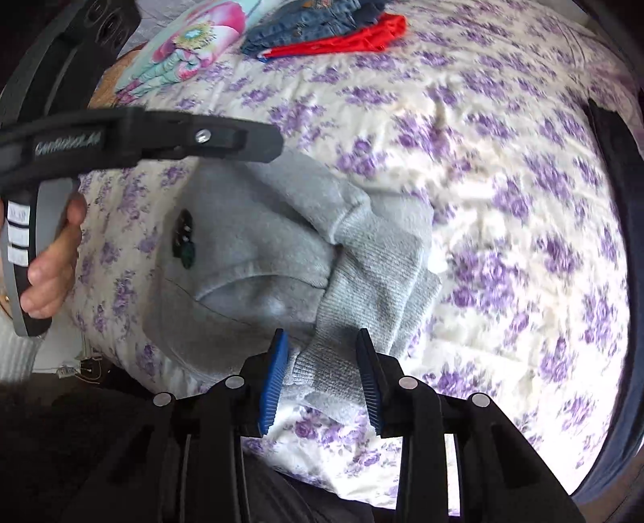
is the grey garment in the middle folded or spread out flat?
folded
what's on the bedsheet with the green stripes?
the sheet has purple flowers, not green stripes
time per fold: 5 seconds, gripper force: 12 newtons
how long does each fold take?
each fold takes 5 seconds.
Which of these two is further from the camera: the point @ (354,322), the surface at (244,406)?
point @ (354,322)
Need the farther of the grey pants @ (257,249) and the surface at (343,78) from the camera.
surface at (343,78)
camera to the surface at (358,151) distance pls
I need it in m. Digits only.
0.220
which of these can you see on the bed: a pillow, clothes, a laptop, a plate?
clothes
